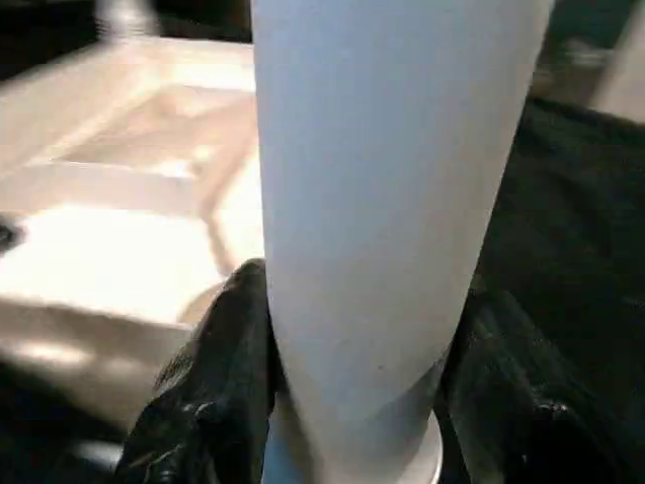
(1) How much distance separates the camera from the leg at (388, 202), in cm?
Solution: 5.1 cm.
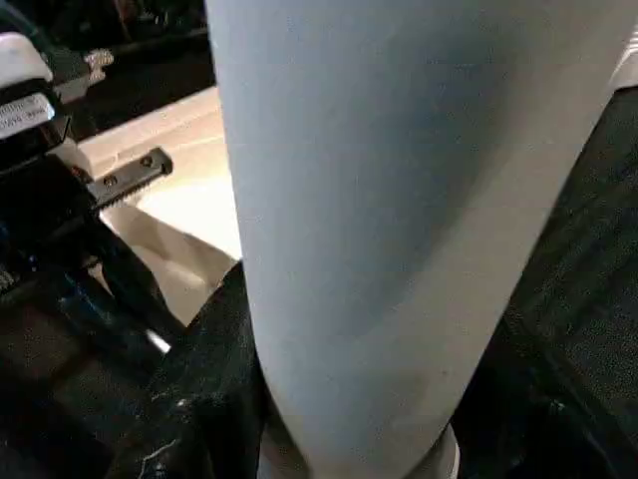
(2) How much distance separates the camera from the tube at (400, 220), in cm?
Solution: 4.7 cm.
